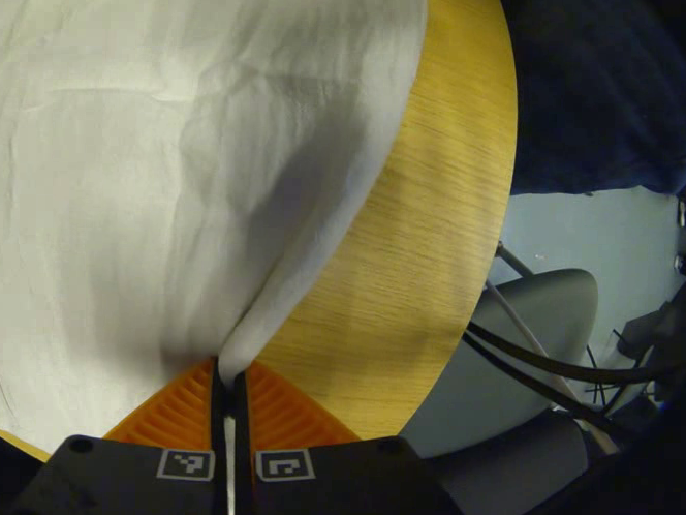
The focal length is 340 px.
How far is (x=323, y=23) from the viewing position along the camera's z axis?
109mm

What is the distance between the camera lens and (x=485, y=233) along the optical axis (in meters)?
0.133

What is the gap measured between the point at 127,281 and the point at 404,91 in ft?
0.475

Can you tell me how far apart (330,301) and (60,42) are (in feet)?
0.622

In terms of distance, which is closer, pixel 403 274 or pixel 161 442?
pixel 161 442

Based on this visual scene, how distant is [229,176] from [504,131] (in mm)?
123

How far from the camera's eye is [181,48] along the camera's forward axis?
3.89 inches

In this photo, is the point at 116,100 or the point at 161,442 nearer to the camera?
the point at 161,442

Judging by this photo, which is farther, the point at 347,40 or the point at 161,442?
the point at 347,40

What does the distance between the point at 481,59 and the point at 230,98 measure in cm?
12.0

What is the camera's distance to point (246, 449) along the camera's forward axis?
0.078 m

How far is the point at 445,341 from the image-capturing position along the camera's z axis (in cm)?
14.2

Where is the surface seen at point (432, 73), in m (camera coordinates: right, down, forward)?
(0.045, -0.084, 0.119)

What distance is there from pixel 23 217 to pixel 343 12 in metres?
0.184

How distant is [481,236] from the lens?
0.438ft

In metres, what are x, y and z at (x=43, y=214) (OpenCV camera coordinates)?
(-0.127, -0.019, 0.098)

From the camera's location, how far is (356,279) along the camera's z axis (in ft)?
0.420

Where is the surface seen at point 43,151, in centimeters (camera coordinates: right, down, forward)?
(-12.6, -5.2, 9.2)

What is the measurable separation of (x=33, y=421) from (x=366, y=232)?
0.233 metres

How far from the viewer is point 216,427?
0.282 ft

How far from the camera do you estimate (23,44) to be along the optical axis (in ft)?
0.242
